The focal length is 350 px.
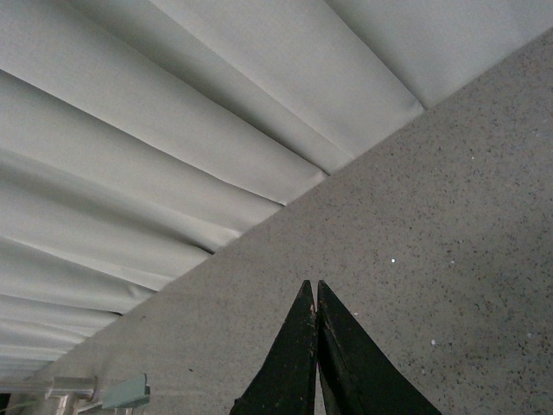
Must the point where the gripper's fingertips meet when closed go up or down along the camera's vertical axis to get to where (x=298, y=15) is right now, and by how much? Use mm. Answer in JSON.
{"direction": "up", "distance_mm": 180}

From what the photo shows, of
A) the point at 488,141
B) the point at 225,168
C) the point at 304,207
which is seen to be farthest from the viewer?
the point at 304,207

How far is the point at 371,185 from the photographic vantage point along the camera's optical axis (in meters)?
0.40

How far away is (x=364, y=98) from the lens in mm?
353

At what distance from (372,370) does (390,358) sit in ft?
0.91

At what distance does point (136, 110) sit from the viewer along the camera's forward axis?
322mm

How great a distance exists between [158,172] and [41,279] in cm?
39.8

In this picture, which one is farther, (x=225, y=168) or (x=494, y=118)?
(x=225, y=168)

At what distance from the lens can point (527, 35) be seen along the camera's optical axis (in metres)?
0.31

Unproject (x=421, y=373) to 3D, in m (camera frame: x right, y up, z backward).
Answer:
(0.121, -0.136, -0.286)

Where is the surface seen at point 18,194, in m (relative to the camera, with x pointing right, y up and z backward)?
(-0.345, 0.022, -0.454)

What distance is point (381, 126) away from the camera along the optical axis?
390 mm

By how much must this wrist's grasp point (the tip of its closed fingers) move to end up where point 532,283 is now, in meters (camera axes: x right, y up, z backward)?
(0.181, -0.030, -0.151)

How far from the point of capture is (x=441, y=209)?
324mm

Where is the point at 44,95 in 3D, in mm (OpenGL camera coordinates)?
(-223, 112, -327)

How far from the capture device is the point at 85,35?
0.925ft

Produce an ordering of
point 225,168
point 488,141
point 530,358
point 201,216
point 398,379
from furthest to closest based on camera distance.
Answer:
point 201,216, point 225,168, point 488,141, point 530,358, point 398,379

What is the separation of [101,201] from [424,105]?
1.517 feet

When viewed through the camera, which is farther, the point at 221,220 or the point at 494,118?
the point at 221,220

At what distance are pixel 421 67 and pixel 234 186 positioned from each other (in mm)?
258

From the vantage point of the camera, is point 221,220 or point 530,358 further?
point 221,220

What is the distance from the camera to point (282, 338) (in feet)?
0.24

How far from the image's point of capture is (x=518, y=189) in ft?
0.92

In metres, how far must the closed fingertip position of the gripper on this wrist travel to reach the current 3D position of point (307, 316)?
0.02

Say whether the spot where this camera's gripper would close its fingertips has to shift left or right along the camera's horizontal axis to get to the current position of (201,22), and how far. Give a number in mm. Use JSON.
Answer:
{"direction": "left", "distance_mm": 66}

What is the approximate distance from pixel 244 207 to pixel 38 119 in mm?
262

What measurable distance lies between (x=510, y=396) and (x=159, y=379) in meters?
0.53
